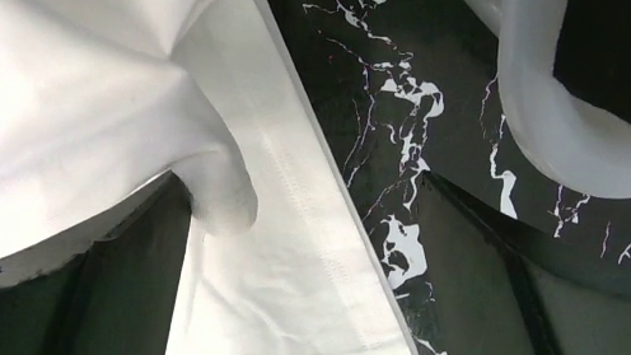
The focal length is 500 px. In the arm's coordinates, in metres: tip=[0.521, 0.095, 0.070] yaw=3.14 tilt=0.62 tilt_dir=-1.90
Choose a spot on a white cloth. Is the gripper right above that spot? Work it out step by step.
White cloth: at (66, 59)
Going straight down, the gripper lands at: (273, 130)
Gap right in the picture: about -0.068 m
Gap up in the picture: about 0.036 m
Picture right, in the arm's axes = (cos(yaw), sin(yaw)) = (cos(3.14), sin(3.14)) = (-1.000, 0.002)
Picture up, in the arm's axes = (-sin(yaw), cos(yaw)) = (-0.002, -1.000)
Move = gap right * picture right + gap up * picture up = -0.068 * (-1.000, 0.002) + 0.036 * (-0.002, -1.000) = (0.068, -0.036) m
New position = tip + move = (0.521, 0.095) + (0.068, -0.036) = (0.589, 0.059) m
Length of the move = sqrt(0.068^2 + (-0.036)^2) = 0.077 m
Lined up (within 0.02 m)? 0.077 >= 0.02, so no
